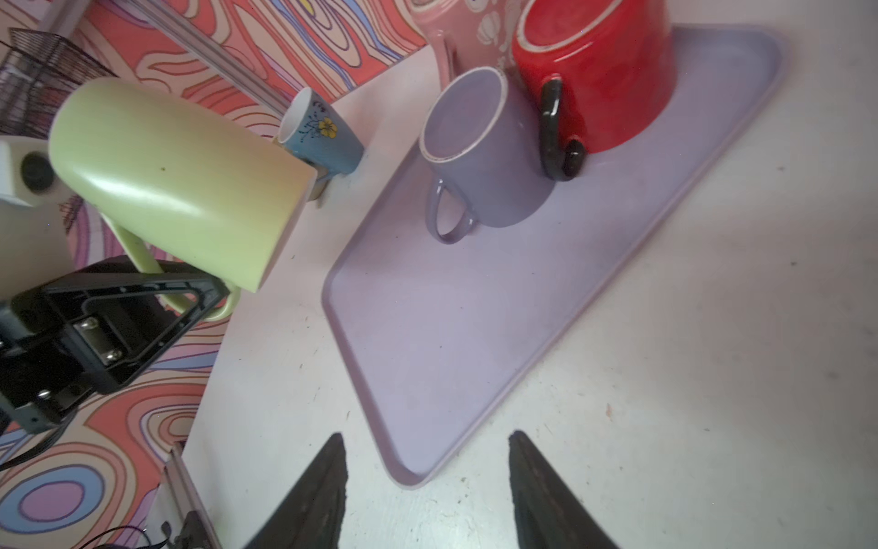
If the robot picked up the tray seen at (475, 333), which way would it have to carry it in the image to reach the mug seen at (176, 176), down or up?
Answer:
Up.
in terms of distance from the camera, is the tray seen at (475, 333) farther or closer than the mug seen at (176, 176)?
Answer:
Farther.
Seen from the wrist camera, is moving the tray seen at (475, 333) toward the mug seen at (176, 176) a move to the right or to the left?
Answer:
Left.
